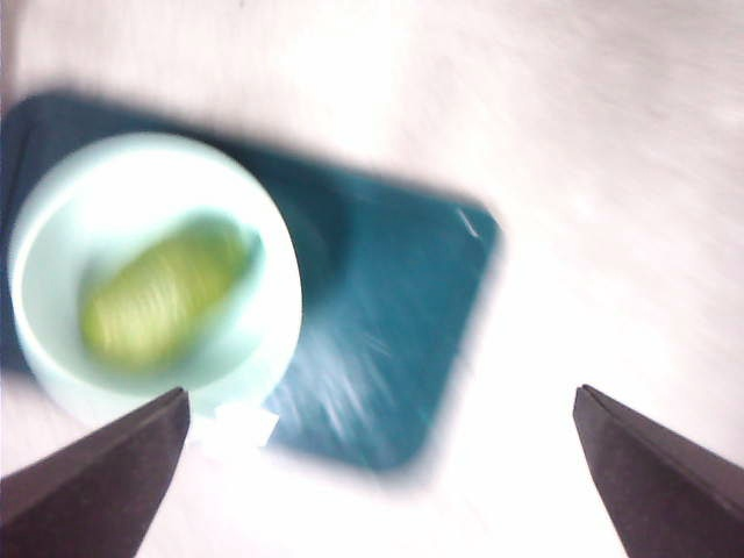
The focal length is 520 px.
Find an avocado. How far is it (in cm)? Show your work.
Position in the image: (163, 298)
Endpoints: (87, 351), (259, 240)
Size in pixels = √((259 − 87)² + (351 − 240)²) = 205 px
Real size ≈ 9.0 cm
Distance = focal length × real size ÷ size in pixels = 520 × 9.0 ÷ 205 = 22.8 cm
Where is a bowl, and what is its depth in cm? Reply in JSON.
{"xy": [45, 250], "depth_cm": 22.1}
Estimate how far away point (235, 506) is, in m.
0.289
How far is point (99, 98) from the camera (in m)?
0.269
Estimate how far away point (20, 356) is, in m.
0.278
